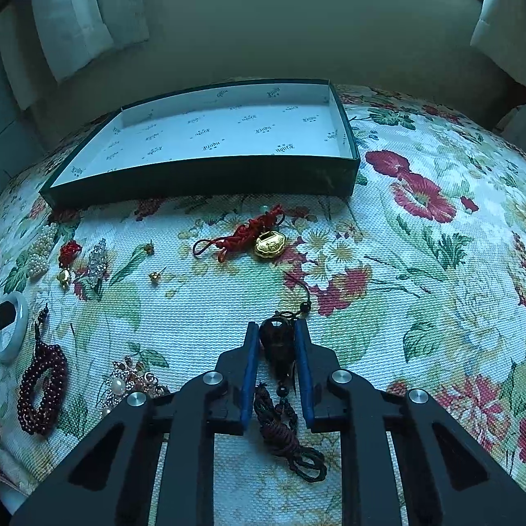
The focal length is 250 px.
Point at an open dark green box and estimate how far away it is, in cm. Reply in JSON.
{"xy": [209, 181], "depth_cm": 17.7}
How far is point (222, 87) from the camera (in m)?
0.278
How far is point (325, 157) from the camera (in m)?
0.152
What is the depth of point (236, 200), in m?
0.186
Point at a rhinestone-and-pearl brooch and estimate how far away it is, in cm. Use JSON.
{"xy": [127, 383], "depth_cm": 10.3}
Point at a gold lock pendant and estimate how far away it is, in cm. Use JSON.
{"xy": [264, 238], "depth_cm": 15.6}
